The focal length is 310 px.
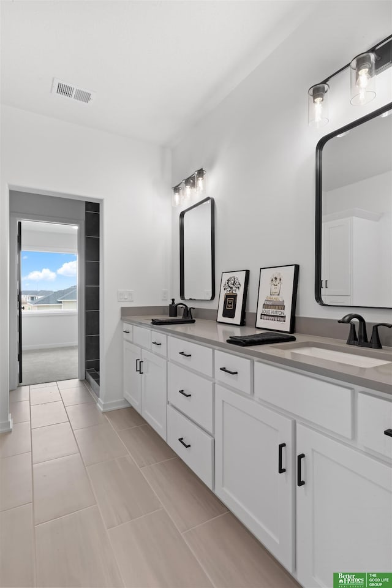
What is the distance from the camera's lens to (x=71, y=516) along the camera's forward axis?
1537 millimetres

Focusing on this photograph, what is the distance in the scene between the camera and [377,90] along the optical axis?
53.3 inches

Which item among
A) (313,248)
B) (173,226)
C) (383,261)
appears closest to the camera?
(383,261)

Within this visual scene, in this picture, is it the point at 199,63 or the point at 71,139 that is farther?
the point at 71,139

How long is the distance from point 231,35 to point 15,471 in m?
3.02

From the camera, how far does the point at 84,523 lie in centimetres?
149

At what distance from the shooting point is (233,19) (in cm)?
175

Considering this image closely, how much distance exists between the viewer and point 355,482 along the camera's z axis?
89cm

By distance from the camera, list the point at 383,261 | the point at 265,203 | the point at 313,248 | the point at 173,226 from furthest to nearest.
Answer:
the point at 173,226 > the point at 265,203 > the point at 313,248 > the point at 383,261

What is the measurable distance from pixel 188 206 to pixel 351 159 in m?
1.73

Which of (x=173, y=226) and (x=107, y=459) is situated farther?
(x=173, y=226)

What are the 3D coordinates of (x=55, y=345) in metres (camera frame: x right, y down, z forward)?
(-2.94, 1.08, 6.40)

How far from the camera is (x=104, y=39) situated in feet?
6.25

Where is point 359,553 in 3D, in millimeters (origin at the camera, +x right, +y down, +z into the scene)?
(473, 749, 884)

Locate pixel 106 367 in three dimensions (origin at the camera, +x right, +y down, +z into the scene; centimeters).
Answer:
(-87, 71, 298)

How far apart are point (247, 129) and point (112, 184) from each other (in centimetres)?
144

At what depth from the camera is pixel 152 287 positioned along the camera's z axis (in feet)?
10.6

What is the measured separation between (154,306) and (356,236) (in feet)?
7.13

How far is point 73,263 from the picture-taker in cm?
691

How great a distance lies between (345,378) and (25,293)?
22.6 feet

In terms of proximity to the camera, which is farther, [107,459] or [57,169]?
[57,169]

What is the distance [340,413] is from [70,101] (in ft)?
9.53

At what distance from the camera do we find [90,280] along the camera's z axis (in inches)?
159
